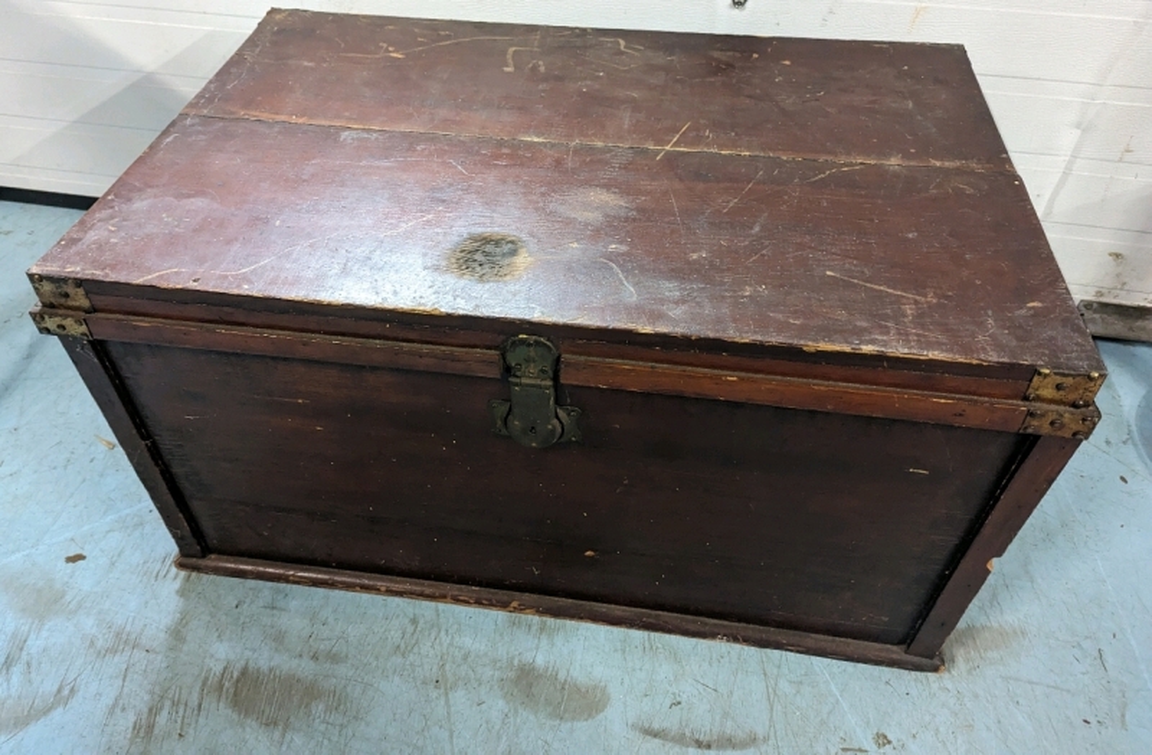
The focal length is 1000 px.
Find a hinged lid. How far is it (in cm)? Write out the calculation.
Position in the image: (594, 198)
Edges: (133, 169), (1040, 234)
Size in the image = sqrt((1040 - 133)^2 + (234 - 169)^2) = 909 px
Physical size: about 87.0 cm
Distance from the camera = focal length * physical size / size in the image = 1000 * 87.0 / 909 = 95.7 cm
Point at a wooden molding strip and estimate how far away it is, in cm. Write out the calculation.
Position in the image: (604, 372)
Edges: (92, 322), (1093, 422)
Size in the image = sqrt((1093 - 92)^2 + (422 - 322)^2) = 1006 px
Physical size: about 86.5 cm
Distance from the camera = focal length * physical size / size in the image = 1000 * 86.5 / 1006 = 86.0 cm
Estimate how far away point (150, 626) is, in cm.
111.2
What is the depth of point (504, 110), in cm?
107.4
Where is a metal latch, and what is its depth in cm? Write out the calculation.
Position in the image: (533, 396)
Edges: (522, 336), (543, 447)
Size in the image = sqrt((543 - 522)^2 + (447 - 336)^2) = 113 px
Physical size: about 10.1 cm
Distance from the camera = focal length * physical size / size in the image = 1000 * 10.1 / 113 = 89.4 cm
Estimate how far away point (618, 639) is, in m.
1.112
